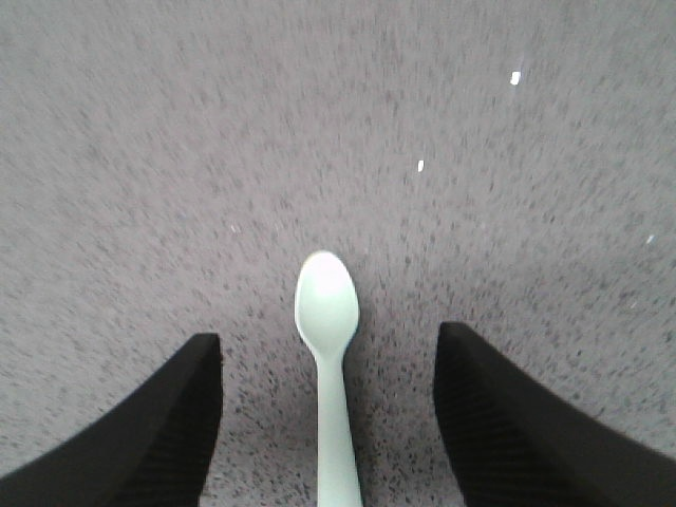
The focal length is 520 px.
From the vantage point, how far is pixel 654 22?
0.322 m

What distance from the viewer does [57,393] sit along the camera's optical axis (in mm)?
274

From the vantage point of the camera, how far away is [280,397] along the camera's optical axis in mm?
257

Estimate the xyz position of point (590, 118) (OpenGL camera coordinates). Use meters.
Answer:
(0.150, 0.063, -0.298)

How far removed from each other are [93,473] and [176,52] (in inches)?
13.73

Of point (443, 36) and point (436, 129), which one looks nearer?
point (436, 129)

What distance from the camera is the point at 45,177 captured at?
33.7cm

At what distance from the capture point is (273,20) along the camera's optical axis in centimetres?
36.8

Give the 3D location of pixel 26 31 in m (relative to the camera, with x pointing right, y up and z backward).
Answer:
(-0.230, 0.152, -0.403)

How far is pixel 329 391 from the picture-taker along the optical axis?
24.7cm

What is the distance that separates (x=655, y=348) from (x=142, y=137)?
310 millimetres

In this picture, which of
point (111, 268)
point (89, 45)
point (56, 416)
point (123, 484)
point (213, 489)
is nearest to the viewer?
point (123, 484)

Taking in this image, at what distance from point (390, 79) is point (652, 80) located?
151 mm

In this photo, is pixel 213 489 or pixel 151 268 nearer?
pixel 213 489

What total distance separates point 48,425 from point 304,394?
134 mm

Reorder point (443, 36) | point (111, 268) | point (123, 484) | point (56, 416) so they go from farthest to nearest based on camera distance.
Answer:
1. point (443, 36)
2. point (111, 268)
3. point (56, 416)
4. point (123, 484)

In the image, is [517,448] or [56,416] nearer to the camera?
[517,448]

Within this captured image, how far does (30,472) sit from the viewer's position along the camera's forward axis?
2.57 inches

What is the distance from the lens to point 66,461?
6.8 cm

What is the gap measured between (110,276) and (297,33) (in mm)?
201

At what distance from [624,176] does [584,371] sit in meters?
0.109

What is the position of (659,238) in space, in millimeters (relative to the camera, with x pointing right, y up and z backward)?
(167, -5, -263)

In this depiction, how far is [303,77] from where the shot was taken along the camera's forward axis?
341mm
